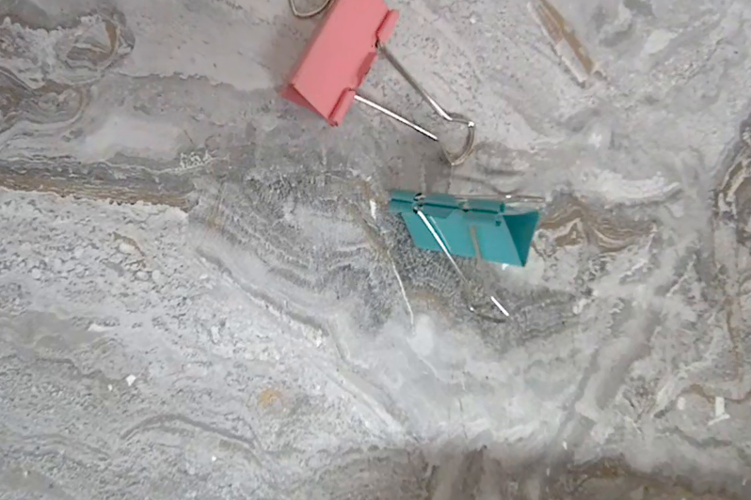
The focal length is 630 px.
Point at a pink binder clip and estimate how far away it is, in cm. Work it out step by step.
Location: (354, 33)
Endpoints: (316, 31), (473, 122)
Span in the image = sqrt((473 - 316)^2 + (122 - 31)^2) = 181 px
Real span ≈ 7.5 cm
Depth = focal length * real span / span in the image = 630 * 7.5 / 181 = 26.1 cm
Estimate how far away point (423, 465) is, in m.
0.253
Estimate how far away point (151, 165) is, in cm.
23.9
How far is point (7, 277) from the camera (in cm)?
22.7
